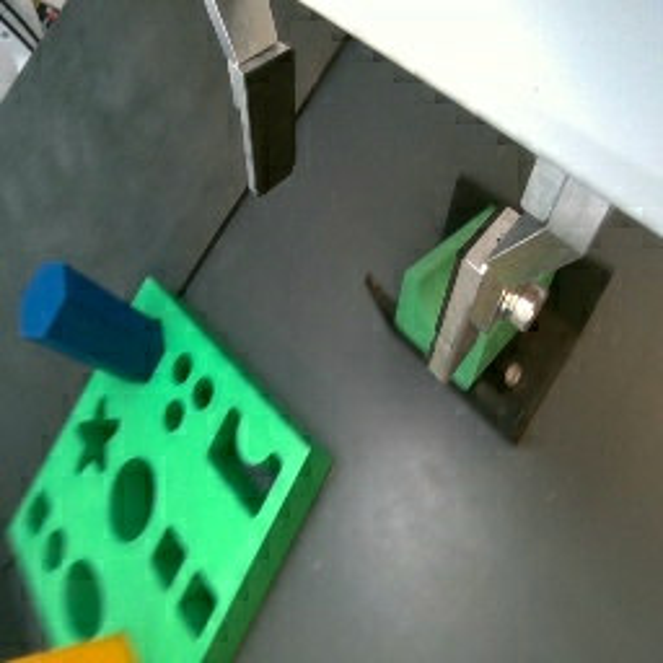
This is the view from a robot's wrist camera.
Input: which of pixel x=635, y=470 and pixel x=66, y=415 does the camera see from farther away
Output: Pixel x=66, y=415.
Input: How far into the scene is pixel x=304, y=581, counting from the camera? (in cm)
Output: Approximately 32.2 cm.
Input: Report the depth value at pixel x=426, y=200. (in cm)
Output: Approximately 36.7 cm.
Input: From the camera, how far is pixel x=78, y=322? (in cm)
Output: Approximately 30.0 cm.
